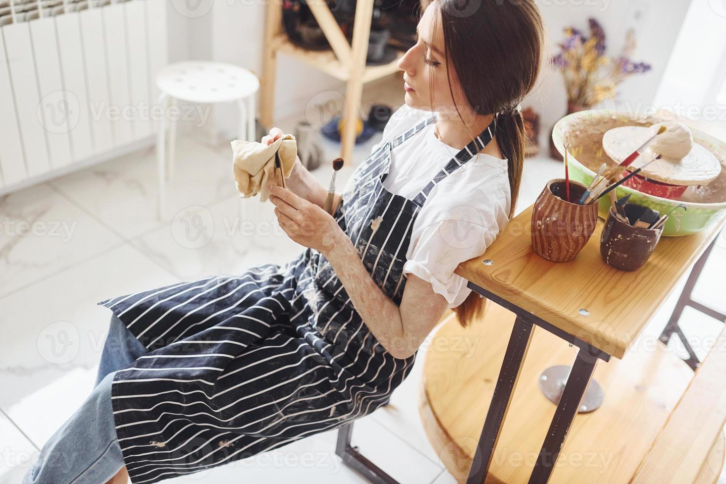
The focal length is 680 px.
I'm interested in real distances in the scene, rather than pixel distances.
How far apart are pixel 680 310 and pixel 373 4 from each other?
1.69 metres

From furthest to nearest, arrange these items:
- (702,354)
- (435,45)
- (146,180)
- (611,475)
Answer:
(146,180) → (702,354) → (611,475) → (435,45)

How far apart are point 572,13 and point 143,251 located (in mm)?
2202

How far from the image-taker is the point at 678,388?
1659mm

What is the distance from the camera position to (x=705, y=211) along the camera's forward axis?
1148 millimetres

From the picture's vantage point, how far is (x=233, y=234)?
2.47 metres

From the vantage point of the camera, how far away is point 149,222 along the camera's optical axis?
8.12ft

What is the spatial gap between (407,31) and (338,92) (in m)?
0.50

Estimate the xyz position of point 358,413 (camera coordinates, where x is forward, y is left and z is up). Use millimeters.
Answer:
(1340, 10, -339)

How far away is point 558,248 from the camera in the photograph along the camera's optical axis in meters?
1.09

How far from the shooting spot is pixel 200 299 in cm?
137

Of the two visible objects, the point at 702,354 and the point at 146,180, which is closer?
the point at 702,354

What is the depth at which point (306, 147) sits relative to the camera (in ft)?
9.14

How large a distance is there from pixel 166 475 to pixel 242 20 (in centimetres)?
202

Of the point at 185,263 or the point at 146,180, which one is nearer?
the point at 185,263

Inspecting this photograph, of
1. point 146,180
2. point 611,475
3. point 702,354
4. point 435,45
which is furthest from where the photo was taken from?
point 146,180

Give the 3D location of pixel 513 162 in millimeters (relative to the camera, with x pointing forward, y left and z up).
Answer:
(1245, -277, 147)

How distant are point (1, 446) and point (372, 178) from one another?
114cm

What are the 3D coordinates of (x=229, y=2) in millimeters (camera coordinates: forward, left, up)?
(2696, 530, 953)

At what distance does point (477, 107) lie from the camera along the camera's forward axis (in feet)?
3.84

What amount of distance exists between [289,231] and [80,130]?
1549 millimetres

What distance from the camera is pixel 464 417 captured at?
1494mm

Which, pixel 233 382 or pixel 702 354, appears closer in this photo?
pixel 233 382
